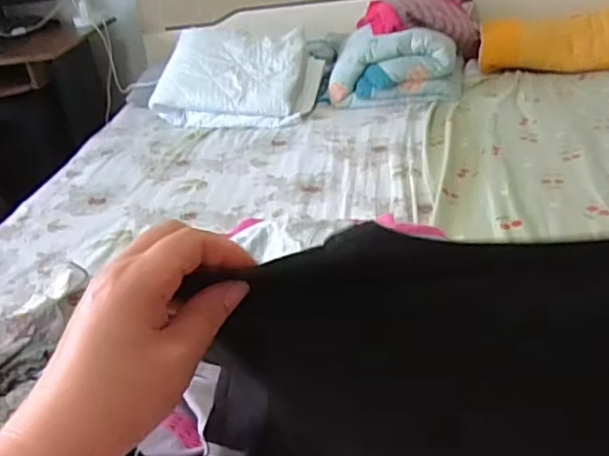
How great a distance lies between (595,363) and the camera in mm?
430

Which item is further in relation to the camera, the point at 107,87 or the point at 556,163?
the point at 107,87

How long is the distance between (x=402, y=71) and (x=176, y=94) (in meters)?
0.691

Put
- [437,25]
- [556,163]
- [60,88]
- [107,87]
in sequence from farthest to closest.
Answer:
[107,87], [60,88], [437,25], [556,163]

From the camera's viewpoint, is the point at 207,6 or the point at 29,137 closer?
the point at 29,137

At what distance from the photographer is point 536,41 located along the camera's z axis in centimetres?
185.0

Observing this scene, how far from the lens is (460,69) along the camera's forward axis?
1.853 metres

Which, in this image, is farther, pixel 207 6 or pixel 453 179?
pixel 207 6

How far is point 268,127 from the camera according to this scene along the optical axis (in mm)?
1737

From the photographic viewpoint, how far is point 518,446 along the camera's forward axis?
43.3 centimetres

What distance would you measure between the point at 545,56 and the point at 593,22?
0.234 meters

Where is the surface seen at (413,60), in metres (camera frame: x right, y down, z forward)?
(0.310, -0.477, 1.666)

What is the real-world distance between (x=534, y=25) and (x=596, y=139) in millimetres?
665

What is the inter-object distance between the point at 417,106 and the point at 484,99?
0.188 m

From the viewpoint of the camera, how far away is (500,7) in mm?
2232

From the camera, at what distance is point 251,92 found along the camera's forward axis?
5.781 ft

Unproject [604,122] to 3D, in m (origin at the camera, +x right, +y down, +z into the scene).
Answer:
(0.768, -0.269, 1.496)

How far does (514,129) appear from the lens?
1.481 metres

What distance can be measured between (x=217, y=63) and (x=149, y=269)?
164.8 centimetres

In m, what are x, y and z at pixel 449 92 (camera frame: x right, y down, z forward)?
(0.426, -0.396, 1.718)

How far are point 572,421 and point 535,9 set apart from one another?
214.5 cm

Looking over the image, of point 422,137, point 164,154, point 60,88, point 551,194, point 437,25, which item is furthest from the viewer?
point 60,88

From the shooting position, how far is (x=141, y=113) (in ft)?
6.488
